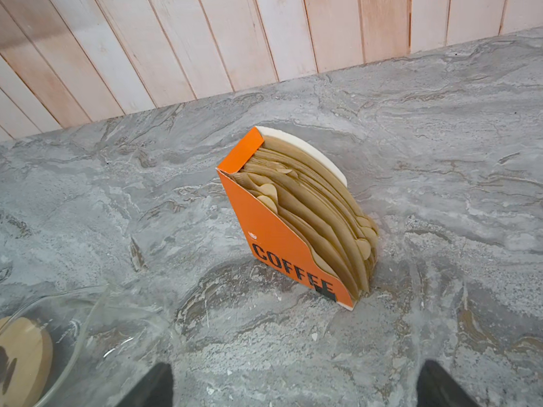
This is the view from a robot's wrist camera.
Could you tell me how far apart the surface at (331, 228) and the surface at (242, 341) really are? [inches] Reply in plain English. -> The distance separating the surface at (331, 228) and the surface at (242, 341) is roughly 4.9 inches.
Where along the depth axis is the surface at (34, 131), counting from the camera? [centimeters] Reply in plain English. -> The camera sees the surface at (34, 131) at a depth of 66.7 centimeters.
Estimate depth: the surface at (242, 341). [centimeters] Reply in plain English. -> The distance between the lens and the surface at (242, 341) is 29.5 centimeters.
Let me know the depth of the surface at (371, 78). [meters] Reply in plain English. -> The distance between the lens and the surface at (371, 78) is 0.459 meters.
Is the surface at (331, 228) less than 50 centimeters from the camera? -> Yes
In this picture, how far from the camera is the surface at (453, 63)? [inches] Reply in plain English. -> The surface at (453, 63) has a depth from the camera of 16.7 inches.
